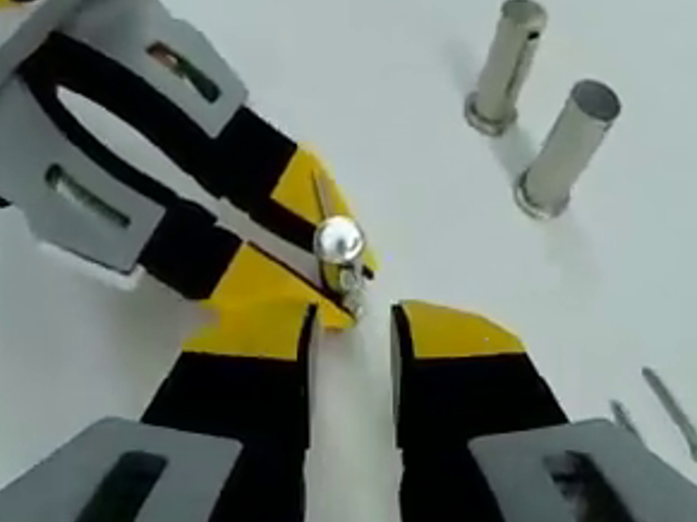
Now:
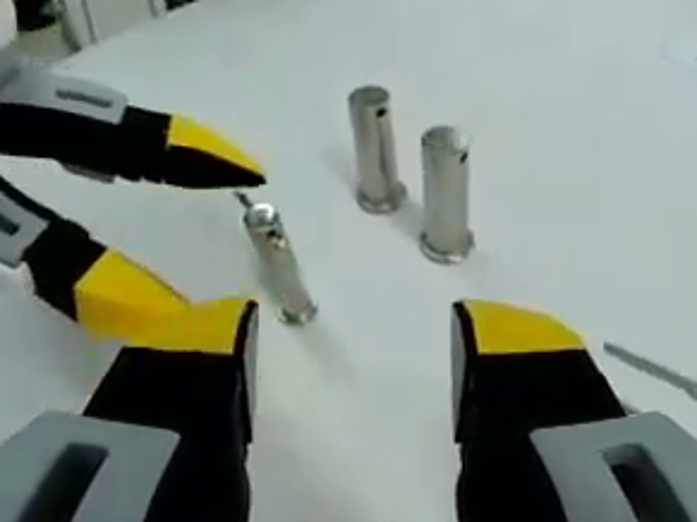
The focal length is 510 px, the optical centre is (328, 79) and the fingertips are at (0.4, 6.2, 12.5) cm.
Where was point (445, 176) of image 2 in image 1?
[578, 137]
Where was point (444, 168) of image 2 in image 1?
[580, 129]
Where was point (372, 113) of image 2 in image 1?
[522, 32]
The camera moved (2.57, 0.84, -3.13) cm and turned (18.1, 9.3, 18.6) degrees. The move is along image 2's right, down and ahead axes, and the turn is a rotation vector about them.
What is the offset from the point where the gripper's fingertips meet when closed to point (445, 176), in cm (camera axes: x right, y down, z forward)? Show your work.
Match in image 1: (578, 137)
Lens distortion: too large to triangulate
Depth by eye ≈ 19.6 cm
Right of the camera = (x − centre x) × depth ÷ focal length = (445 − 328) × 19.6 ÷ 510 = 4.5 cm
Down from the camera = (y − centre y) × depth ÷ focal length = (176 − 79) × 19.6 ÷ 510 = 3.7 cm
Offset = (right, down, depth) − fingertips = (4.5, 3.7, 19.6) − (0.4, 6.2, 12.5) = (4.1, -2.5, 7.1) cm
Between the fingers? no
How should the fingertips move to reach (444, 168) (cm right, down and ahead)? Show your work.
Match in image 1: (580, 129)
Lens distortion: too large to triangulate
Depth by eye ≈ 19.4 cm
Right of the camera = (x − centre x) × depth ÷ focal length = (444 − 328) × 19.4 ÷ 510 = 4.4 cm
Down from the camera = (y − centre y) × depth ÷ focal length = (168 − 79) × 19.4 ÷ 510 = 3.4 cm
Offset = (right, down, depth) − fingertips = (4.4, 3.4, 19.4) − (0.4, 6.2, 12.5) = (4.0, -2.8, 6.9) cm
Between the fingers? no
